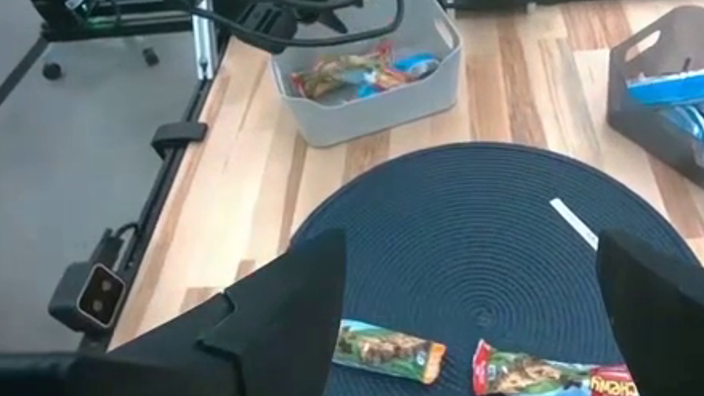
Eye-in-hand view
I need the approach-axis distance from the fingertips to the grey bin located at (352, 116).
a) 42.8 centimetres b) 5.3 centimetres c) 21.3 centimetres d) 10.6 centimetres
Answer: a
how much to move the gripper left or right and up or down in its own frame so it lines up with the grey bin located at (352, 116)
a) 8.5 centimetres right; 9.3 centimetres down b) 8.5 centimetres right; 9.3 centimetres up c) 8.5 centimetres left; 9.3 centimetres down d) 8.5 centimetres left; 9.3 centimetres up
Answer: c
